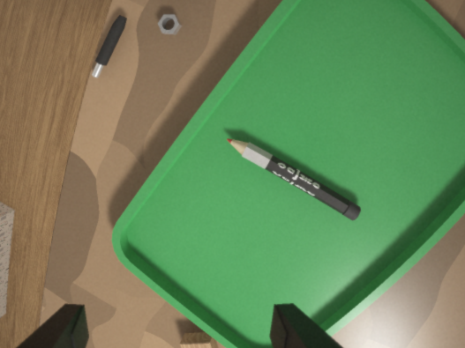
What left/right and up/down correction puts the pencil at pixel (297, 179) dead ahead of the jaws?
74 mm to the right and 26 mm up, then it's aligned.
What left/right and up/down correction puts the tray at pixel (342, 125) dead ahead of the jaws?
102 mm to the right and 60 mm up, then it's aligned.
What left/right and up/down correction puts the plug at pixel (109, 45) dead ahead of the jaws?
47 mm to the left and 111 mm up, then it's aligned.
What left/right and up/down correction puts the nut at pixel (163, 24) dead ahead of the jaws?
10 mm to the left and 123 mm up, then it's aligned.
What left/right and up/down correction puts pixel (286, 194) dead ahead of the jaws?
70 mm to the right and 13 mm up, then it's aligned.
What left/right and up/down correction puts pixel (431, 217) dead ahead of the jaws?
169 mm to the right and 6 mm up, then it's aligned.
